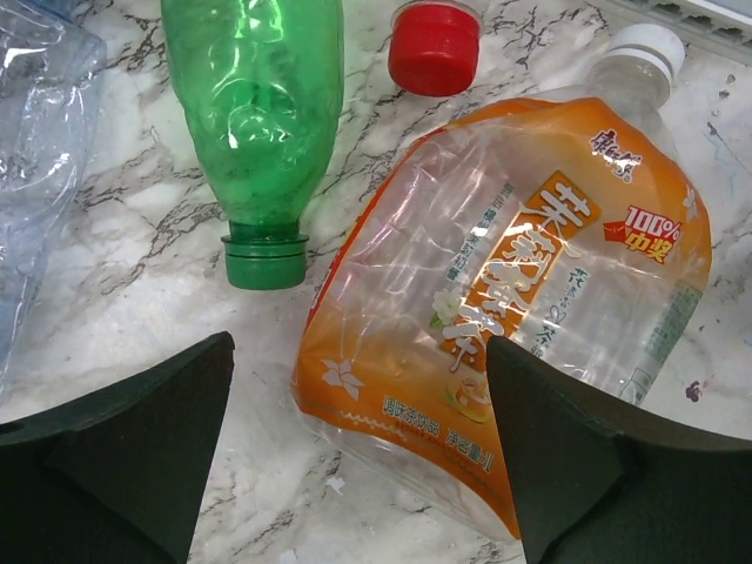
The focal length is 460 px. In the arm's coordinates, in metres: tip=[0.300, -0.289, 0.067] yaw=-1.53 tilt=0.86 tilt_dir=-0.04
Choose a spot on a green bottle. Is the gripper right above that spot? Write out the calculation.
Green bottle: at (256, 73)
Going straight down, the gripper lands at: (359, 346)
Gap right in the picture ≈ -0.032 m
Gap up in the picture ≈ 0.083 m
Picture right, in the arm's axes = (cos(yaw), sin(yaw)) = (cos(-1.53), sin(-1.53)) = (0.041, -0.999)
Picture up, in the arm's axes = (-sin(yaw), cos(yaw)) = (0.999, 0.041)
Move = gap right × picture right + gap up × picture up = -0.032 × (0.041, -0.999) + 0.083 × (0.999, 0.041) = (0.082, 0.035) m
Target = tip + move = (0.300, -0.289) + (0.082, 0.035) = (0.382, -0.254) m
Distance to move = √(0.082² + 0.035²) = 0.089 m
Lined up (within 0.02 m)? 0.089 ≥ 0.02, so no
